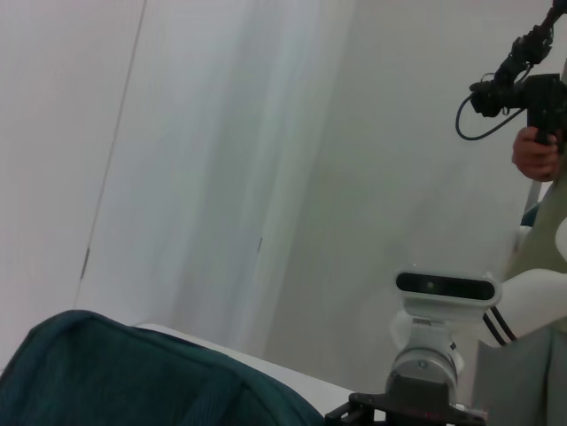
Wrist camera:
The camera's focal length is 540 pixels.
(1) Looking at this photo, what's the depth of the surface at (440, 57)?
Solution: Roughly 1705 mm from the viewpoint.
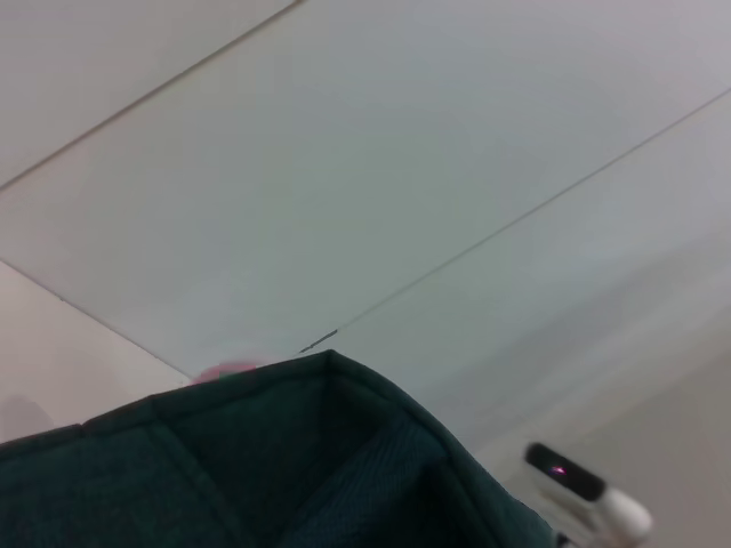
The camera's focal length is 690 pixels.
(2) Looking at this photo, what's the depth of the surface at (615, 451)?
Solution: Roughly 1659 mm from the viewpoint.
